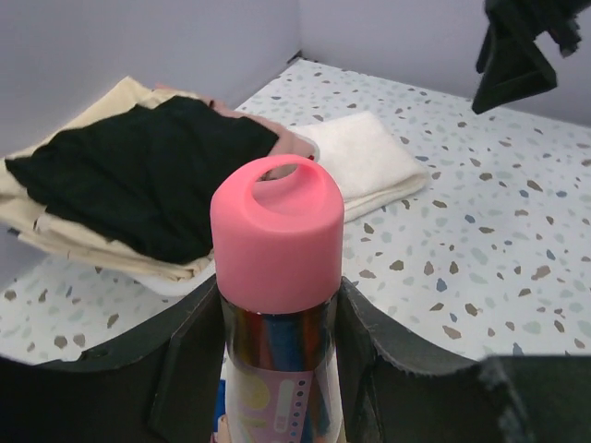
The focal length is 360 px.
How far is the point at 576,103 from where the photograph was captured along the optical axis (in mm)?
636

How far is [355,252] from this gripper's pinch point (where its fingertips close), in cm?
33.7

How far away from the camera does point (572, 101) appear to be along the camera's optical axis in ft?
2.097

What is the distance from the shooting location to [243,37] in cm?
71.5

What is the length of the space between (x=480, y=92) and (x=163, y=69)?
488mm

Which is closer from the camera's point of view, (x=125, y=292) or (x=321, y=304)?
(x=321, y=304)

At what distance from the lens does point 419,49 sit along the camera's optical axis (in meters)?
0.726

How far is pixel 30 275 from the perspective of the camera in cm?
48.9

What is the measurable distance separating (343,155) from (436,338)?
0.295m

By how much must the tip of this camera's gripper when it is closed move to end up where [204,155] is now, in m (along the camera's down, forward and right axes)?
(-0.104, 0.264, -0.103)

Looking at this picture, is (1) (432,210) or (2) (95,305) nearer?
(2) (95,305)

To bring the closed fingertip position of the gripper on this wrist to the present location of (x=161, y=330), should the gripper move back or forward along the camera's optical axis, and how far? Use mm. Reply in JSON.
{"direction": "back", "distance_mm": 60}

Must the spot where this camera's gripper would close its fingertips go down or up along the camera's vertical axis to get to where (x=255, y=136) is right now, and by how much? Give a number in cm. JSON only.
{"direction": "up", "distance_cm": 12.5}

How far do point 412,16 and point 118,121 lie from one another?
0.576 meters

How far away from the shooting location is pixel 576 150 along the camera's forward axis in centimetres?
57.0

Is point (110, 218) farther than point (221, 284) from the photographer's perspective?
Yes

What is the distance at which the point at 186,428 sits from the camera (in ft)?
0.287

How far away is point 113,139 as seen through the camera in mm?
431

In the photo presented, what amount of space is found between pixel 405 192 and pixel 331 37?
0.495m

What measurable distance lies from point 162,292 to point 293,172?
267 mm

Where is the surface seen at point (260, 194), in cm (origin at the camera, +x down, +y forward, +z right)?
(-0.9, 10.4, -1.2)

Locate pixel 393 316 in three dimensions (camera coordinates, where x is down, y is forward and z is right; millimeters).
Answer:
(105, 413, 106)

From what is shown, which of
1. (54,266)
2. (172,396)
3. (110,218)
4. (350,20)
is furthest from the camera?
(350,20)

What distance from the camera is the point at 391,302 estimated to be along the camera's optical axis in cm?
42.4

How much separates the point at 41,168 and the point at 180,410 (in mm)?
387

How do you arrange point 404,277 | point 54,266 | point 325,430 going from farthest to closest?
1. point 54,266
2. point 404,277
3. point 325,430

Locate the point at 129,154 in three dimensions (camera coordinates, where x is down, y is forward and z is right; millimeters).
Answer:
(-82, 421, -202)
